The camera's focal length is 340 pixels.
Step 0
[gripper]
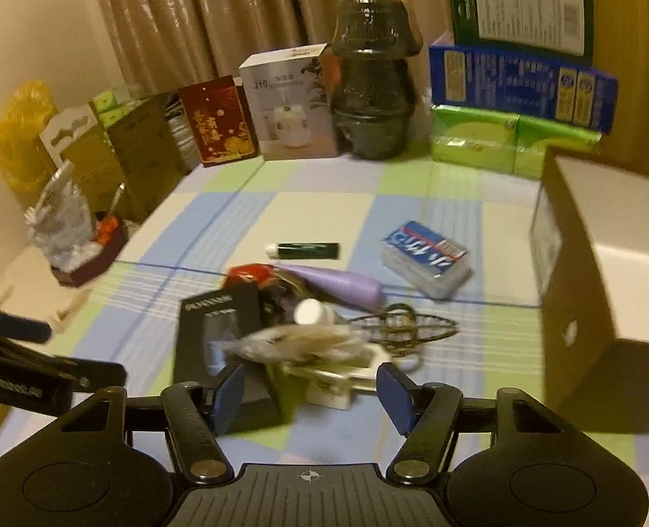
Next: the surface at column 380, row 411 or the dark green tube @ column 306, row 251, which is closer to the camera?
surface at column 380, row 411

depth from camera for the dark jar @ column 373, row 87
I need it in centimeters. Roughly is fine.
44

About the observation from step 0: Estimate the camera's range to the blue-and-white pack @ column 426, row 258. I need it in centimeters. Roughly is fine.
31

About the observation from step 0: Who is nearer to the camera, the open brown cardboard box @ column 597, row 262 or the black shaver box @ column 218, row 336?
open brown cardboard box

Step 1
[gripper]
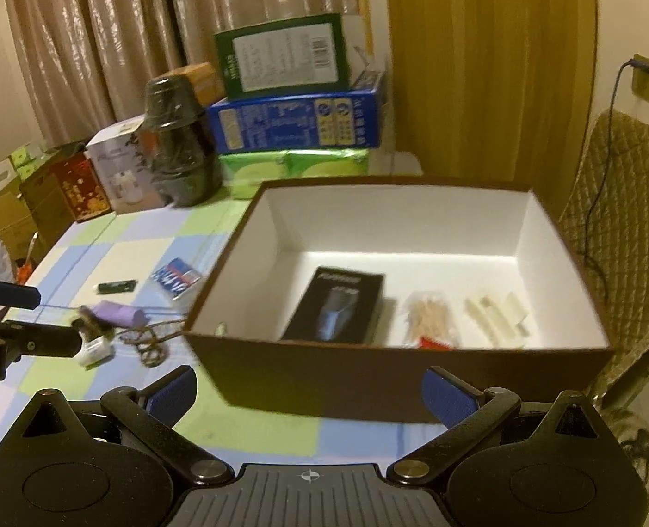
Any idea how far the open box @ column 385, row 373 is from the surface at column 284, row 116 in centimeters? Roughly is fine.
41

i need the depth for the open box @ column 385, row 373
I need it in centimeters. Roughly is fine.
23

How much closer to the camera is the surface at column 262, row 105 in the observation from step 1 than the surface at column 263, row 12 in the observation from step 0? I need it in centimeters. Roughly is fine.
62

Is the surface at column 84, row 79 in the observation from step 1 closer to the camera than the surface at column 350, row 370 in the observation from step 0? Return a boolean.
False

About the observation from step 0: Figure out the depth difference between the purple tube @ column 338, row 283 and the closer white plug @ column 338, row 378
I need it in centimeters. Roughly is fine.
8

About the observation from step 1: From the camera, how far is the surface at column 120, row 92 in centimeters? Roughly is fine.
126

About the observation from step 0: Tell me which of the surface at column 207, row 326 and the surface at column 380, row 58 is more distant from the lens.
surface at column 380, row 58

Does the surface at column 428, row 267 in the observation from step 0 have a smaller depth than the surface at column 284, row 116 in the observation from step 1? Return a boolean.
True

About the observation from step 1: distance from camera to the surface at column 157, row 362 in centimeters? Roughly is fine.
36

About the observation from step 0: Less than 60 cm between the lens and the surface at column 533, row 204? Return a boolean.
True

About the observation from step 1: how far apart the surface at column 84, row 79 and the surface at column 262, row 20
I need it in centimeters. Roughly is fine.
87

